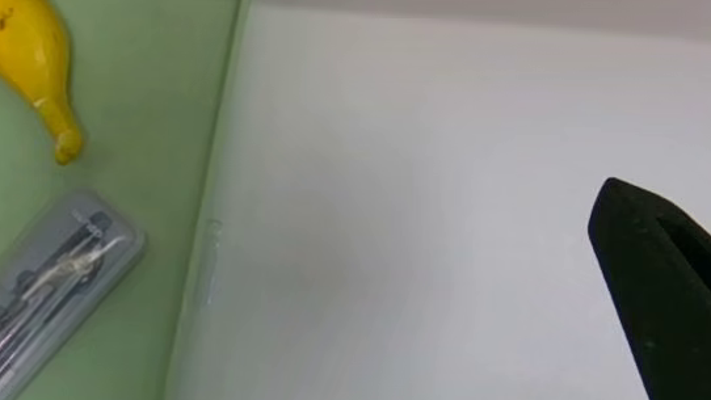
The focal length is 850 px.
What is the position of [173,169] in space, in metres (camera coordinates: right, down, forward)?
(-0.067, -0.011, 0.306)

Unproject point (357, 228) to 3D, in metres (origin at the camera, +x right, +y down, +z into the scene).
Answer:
(-0.001, 0.010, 0.303)

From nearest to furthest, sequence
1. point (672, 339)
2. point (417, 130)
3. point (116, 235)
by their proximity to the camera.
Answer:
point (672, 339) → point (116, 235) → point (417, 130)

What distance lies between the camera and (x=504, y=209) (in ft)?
1.003

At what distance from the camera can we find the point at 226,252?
30.0 centimetres

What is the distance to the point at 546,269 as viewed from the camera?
0.984 ft

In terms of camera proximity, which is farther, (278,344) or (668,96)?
(668,96)

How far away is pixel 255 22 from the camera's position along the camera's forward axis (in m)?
0.326

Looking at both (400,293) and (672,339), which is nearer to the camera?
(672,339)

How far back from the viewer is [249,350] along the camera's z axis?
0.290 metres

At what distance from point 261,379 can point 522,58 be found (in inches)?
5.77

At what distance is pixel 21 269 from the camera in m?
0.282

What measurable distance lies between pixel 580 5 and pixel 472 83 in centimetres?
4.8

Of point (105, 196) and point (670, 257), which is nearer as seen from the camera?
point (670, 257)

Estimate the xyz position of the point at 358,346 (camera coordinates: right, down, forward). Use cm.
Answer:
(0.0, 5.0, 29.1)

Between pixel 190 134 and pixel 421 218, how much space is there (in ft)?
0.289

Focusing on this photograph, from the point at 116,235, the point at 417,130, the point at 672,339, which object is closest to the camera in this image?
the point at 672,339

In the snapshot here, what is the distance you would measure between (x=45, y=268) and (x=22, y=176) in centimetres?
4.3

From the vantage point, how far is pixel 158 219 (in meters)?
0.300

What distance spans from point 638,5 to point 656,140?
0.051m

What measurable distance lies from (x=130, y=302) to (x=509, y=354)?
12.9 centimetres

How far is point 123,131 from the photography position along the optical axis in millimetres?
310

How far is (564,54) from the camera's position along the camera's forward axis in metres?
0.322
